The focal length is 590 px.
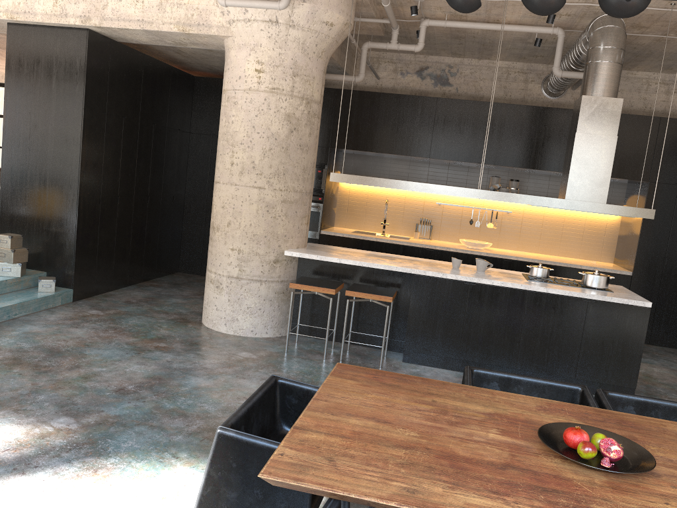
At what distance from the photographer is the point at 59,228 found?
6.61m

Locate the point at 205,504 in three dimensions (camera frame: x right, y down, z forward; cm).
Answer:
(-52, 98, 229)

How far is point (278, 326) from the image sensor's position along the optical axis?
20.5ft

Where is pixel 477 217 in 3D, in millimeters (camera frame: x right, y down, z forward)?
(2182, -568, 9237)

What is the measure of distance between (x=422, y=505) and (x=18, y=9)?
22.1 ft

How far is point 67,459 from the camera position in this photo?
3300 millimetres

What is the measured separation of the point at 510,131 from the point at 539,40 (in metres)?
1.42

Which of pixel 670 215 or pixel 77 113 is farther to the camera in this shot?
pixel 670 215

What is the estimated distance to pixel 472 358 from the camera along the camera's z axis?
5.71 m

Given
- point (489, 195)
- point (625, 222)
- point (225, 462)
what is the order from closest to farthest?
point (225, 462) < point (489, 195) < point (625, 222)

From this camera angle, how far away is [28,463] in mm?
3213

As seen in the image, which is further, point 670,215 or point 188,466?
point 670,215

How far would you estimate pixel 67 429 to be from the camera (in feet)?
12.0

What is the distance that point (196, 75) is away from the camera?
32.0ft

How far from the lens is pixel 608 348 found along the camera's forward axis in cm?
546

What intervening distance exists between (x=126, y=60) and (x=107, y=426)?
4.90 meters

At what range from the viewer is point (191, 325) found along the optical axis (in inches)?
249

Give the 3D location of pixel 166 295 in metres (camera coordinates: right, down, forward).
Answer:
(-2.22, 0.53, 7.57)

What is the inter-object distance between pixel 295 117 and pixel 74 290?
10.6 ft

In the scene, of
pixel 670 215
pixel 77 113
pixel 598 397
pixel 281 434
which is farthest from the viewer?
pixel 670 215

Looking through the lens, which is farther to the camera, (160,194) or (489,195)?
(160,194)

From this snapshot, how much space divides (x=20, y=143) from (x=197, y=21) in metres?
2.52

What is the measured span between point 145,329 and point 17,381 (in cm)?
173
